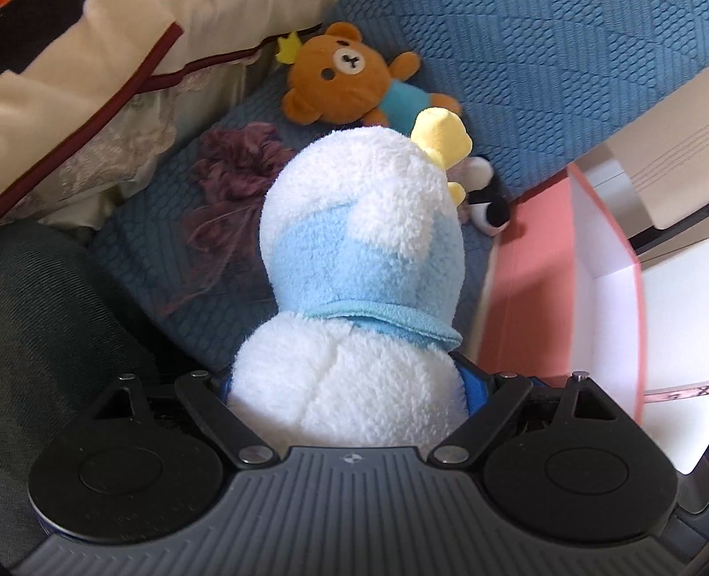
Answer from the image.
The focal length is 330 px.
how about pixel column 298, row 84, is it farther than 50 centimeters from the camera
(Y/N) N
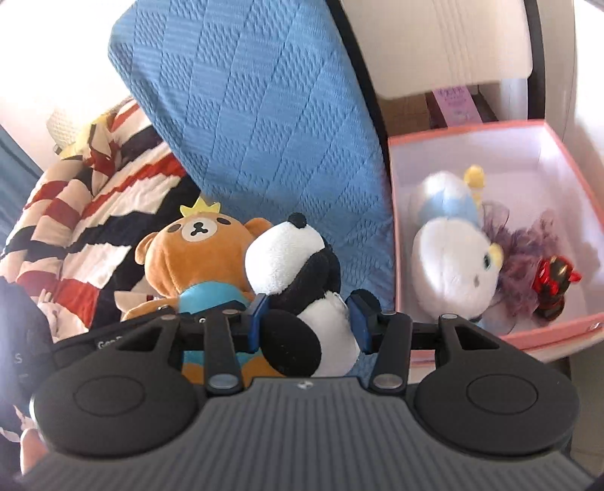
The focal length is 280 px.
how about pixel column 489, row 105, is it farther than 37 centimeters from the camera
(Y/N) Y
